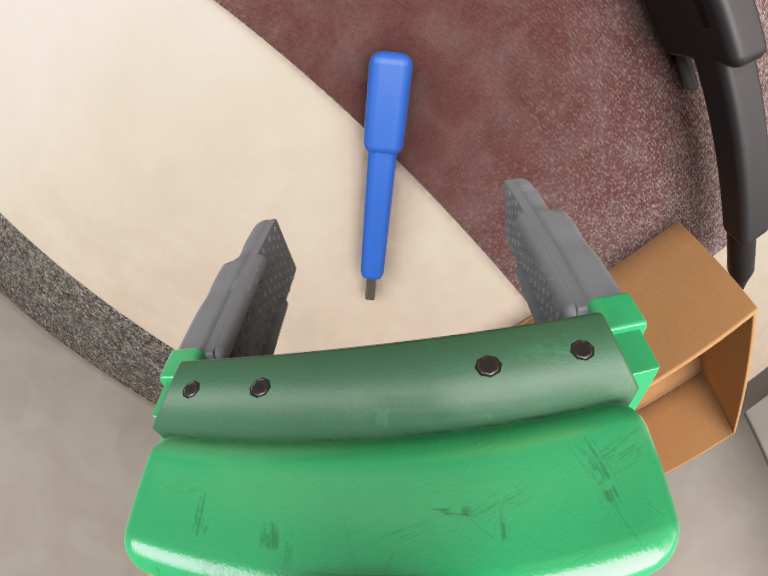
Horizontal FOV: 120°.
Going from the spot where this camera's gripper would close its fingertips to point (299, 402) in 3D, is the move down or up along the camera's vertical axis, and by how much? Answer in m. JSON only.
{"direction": "down", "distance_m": 0.047}

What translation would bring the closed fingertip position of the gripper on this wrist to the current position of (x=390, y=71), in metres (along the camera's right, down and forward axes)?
(0.002, -0.157, 0.120)

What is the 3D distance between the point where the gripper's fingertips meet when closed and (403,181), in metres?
0.242

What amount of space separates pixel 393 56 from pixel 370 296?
28.6 cm

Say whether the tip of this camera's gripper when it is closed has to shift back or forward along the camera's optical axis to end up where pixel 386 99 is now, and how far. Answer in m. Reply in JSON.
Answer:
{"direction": "forward", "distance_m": 0.138}

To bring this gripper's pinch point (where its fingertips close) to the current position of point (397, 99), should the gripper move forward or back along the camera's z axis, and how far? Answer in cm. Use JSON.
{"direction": "forward", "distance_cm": 13.7}

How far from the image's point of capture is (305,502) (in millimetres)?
47

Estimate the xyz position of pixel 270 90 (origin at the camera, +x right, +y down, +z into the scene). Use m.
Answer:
(-0.111, -0.194, 0.310)

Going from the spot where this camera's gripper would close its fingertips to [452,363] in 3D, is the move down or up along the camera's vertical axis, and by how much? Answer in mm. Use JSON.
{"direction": "down", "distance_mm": 40}

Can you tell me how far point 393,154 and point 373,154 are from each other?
19 millimetres

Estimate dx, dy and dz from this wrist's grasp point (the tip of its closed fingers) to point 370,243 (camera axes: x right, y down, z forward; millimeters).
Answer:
(-18, -23, 248)

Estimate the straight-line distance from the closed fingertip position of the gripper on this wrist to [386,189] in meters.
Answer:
0.215

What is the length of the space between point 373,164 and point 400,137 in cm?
3.8

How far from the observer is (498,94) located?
1.001ft

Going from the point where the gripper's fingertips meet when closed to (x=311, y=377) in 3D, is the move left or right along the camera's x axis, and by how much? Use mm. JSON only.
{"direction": "left", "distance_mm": 17}

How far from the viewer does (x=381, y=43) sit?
0.911 ft

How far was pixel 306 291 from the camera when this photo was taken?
0.475 m

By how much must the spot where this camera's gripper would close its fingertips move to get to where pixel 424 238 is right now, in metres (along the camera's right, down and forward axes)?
(0.044, -0.032, 0.271)

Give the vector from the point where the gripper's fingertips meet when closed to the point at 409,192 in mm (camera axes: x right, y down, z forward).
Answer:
(24, -77, 233)

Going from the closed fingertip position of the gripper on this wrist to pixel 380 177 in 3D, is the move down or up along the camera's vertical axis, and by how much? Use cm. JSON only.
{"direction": "up", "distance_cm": 8.1}
